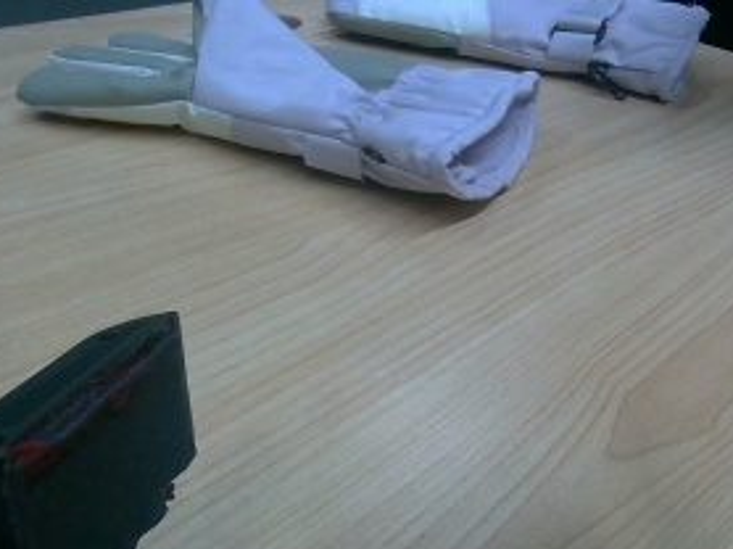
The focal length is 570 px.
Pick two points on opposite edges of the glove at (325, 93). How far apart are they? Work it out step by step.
Real size ≈ 21.8 cm
Endpoints: (109, 46), (531, 138)
Size in the image = √((531 − 109)² + (138 − 46)²) = 432 px
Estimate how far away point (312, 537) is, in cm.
13.0
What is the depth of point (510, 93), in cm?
24.3
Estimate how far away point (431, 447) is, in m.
0.150
